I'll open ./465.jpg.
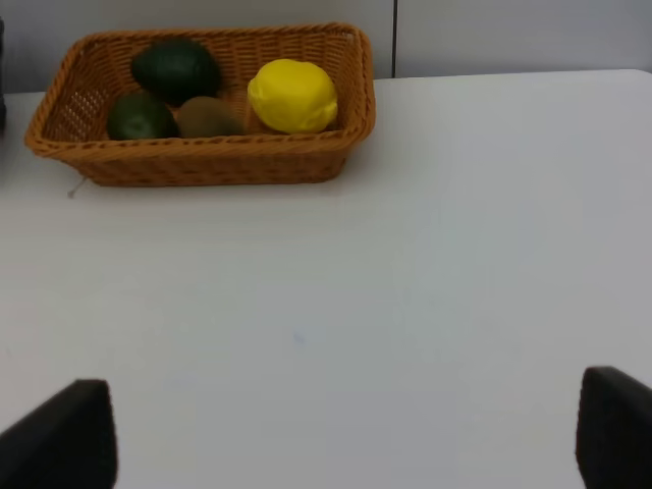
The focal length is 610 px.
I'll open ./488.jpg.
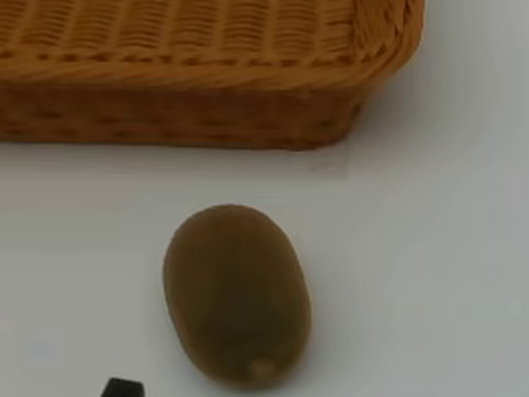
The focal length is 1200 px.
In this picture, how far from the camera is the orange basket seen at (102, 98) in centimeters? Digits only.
52.2

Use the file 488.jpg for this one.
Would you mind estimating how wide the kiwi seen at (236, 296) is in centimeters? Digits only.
5.3

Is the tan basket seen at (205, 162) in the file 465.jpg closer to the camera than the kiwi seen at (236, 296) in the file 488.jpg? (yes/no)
no

